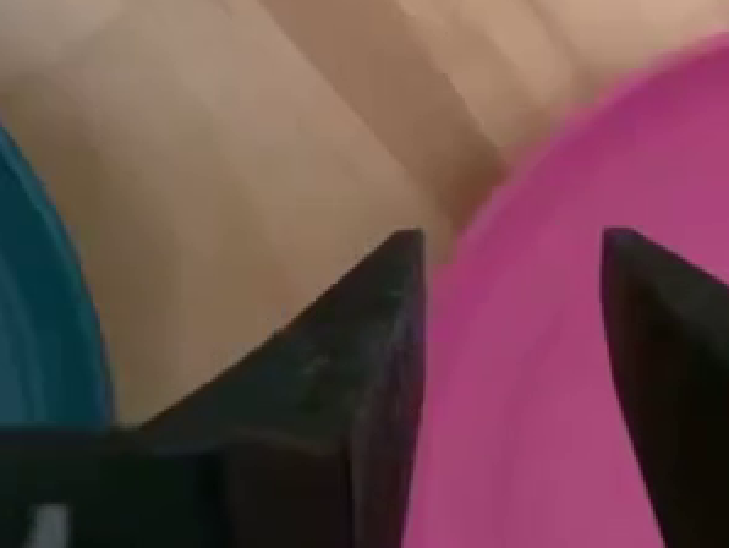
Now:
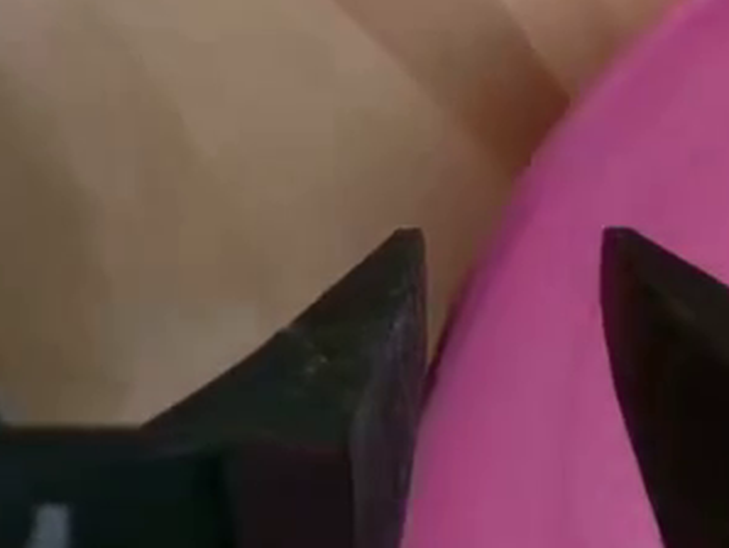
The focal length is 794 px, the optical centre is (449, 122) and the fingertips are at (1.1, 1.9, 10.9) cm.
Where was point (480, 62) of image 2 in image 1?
[455, 161]
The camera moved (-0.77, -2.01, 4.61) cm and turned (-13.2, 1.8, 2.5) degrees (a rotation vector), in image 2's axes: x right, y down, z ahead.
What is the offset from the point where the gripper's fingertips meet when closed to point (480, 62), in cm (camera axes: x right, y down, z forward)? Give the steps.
In image 1: (455, 161)
Lens distortion: small
Without the rotation = (455, 161) rotated by (13.2, -1.8, -2.5) degrees = (428, -23)
Disparity in y = -23 - 62 = -85 px
Pixels from centre = -23 - 122 = -145 px
Depth = (focal length * move down - pixels from centre * move ahead) / disparity = (794 * (-2.01) - (-145) * 4.61) / (-85) = (-1595.94 - (-668.45)) / (-85) = -927.49 / (-85) = 10.9 cm
Right of the camera = (x - centre x) * depth / focal length = (480 - 449) * 10.9 / 794 = 0.4 cm
Down from the camera = (y - centre y) * depth / focal length = (62 - 122) * 10.9 / 794 = -0.8 cm
From the fingertips = (right, down, depth) - fingertips = (0.4, -0.8, 10.9) - (1.1, 1.9, 10.9) = (-0.7, -2.7, 0.0) cm
Is that point where the fingertips would close? no
